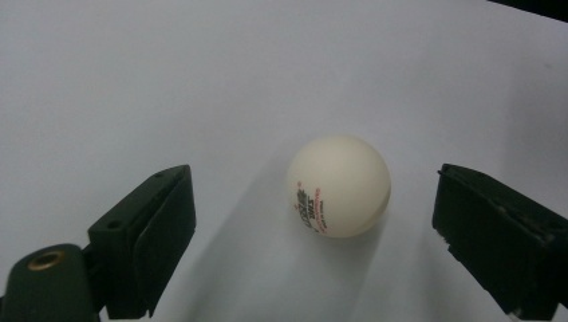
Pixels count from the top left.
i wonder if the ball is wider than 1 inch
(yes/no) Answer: yes
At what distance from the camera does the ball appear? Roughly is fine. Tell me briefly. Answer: I'd estimate 4 inches.
